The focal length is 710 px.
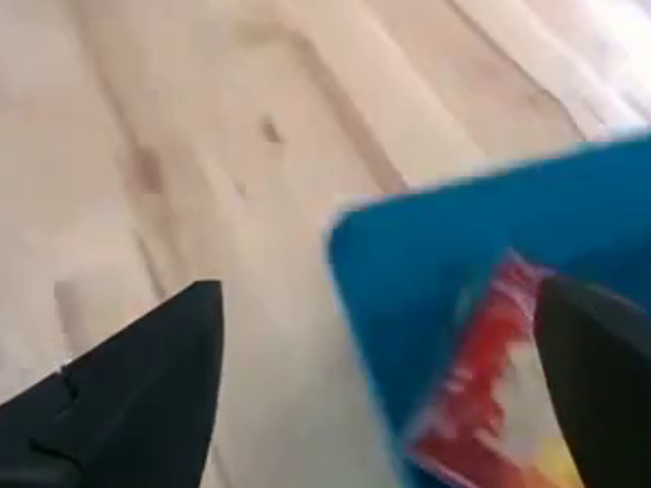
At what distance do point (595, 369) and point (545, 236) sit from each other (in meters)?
0.233

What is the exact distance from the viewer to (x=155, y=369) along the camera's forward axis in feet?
0.254

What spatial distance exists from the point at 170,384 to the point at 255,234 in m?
0.266

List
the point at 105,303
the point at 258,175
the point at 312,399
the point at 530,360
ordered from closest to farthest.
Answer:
the point at 530,360
the point at 312,399
the point at 105,303
the point at 258,175

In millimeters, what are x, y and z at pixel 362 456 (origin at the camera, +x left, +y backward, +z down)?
(-15, -288, 84)

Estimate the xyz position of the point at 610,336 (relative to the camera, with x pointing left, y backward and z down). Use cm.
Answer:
(-3.4, -8.4, 1.1)

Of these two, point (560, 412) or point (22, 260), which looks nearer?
point (560, 412)

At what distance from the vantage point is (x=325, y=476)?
28.4 cm

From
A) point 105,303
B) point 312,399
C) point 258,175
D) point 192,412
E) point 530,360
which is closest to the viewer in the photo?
point 192,412

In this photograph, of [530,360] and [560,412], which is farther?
[530,360]

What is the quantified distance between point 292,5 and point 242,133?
109 millimetres

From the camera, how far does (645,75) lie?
391mm

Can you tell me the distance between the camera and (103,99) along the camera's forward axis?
400mm

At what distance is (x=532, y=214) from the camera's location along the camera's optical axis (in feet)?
0.975

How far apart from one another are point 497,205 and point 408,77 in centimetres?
13.9

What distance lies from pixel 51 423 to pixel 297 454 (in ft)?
0.766

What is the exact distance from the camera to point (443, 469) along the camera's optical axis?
265 millimetres

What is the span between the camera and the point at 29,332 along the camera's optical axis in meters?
0.323

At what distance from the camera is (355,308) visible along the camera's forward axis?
11.87 inches

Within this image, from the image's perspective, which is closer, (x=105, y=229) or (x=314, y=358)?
(x=314, y=358)

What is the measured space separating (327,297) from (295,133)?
3.96 inches

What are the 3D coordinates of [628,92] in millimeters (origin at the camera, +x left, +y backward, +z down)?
(-168, -385, -84)

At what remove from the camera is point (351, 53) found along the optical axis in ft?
1.349
